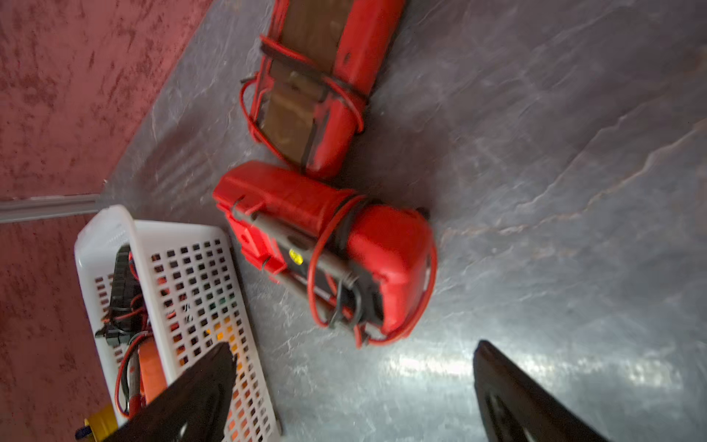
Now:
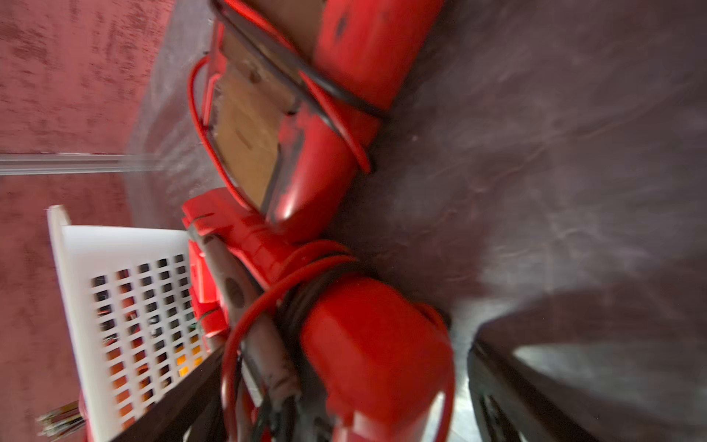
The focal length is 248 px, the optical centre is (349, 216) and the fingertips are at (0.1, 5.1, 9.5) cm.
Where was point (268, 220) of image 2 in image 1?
[308, 167]
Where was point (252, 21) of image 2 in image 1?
[293, 57]
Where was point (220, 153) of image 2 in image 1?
[266, 137]
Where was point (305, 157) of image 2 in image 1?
[331, 124]
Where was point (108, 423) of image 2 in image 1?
[175, 369]
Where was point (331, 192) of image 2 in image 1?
[344, 145]
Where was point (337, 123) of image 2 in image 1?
[349, 102]
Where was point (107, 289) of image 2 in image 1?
[162, 264]
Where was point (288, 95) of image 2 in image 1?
[317, 92]
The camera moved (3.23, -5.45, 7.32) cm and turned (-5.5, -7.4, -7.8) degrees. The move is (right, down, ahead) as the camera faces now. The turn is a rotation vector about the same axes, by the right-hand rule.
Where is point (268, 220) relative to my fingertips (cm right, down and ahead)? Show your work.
Match in image 1: (308, 167)
Lens distortion: small
Corrected for the turn = (308, 167) rotated by (5.5, 7.4, 7.8) degrees = (348, 139)
Disparity in y = 139 − 220 = -81 px
Pixels from centre = 139 − 216 = -77 px
Depth = (focal length × move down − pixels from centre × move ahead) / disparity = (248 × (-5.45) − (-77) × 7.32) / (-81) = (-1351.6 − (-563.64)) / (-81) = -787.96 / (-81) = 9.7 cm
Right of the camera = (x − centre x) × depth / focal length = (268 − 349) × 9.7 / 248 = -3.2 cm
Down from the camera = (y − centre y) × depth / focal length = (220 − 216) × 9.7 / 248 = 0.2 cm
Offset = (right, down, depth) − fingertips = (-3.2, 0.2, 9.7) − (0.1, 5.1, 9.5) = (-3.3, -4.9, 0.2) cm
Is that point where the fingertips would close? no
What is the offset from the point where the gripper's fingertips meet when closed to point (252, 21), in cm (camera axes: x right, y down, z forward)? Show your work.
Match in image 1: (293, 57)
Lens distortion: small
Corrected for the turn = (293, 57) rotated by (5.5, 7.4, 7.8) degrees = (348, 20)
Disparity in x = 348 − 252 = 96 px
Pixels from centre = 348 − 349 = -1 px
Depth = (focal length × move right − pixels from centre × move ahead) / disparity = (248 × 3.23 − (-1) × 7.32) / 96 = (801.04 − (-7.32)) / 96 = 808.36 / 96 = 8.4 cm
Right of the camera ≈ -3.3 cm
Down from the camera ≈ -6.2 cm
Offset = (right, down, depth) − fingertips = (-3.3, -6.2, 8.4) − (0.1, 5.1, 9.5) = (-3.4, -11.3, -1.1) cm
Is that point where the fingertips would close? no
